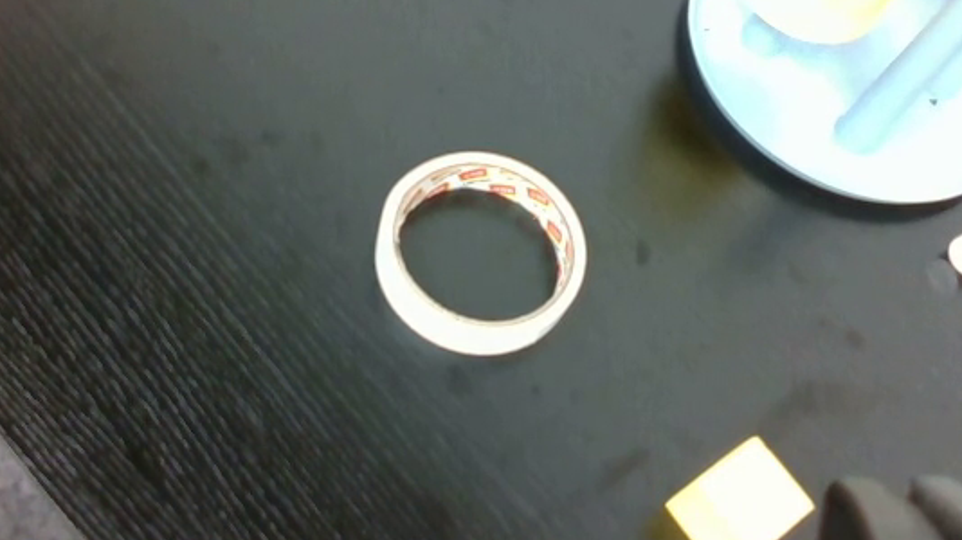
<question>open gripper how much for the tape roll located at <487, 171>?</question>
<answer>9.1 centimeters.</answer>
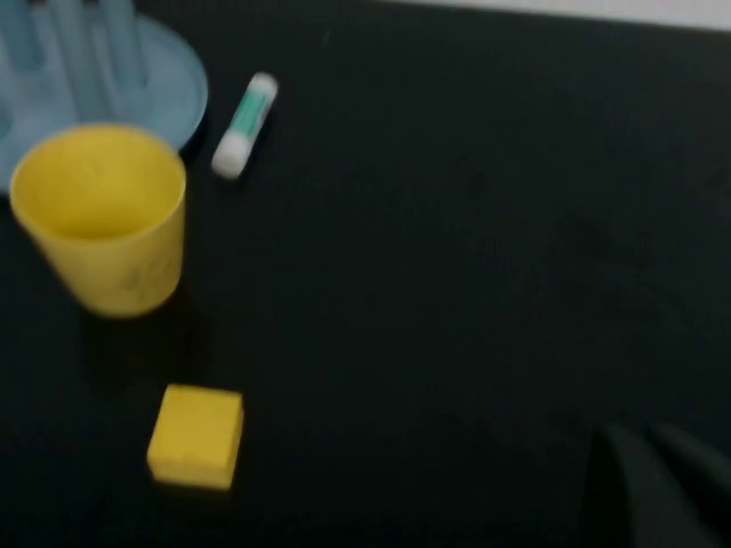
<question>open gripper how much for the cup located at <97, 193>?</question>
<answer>8.0 centimeters.</answer>
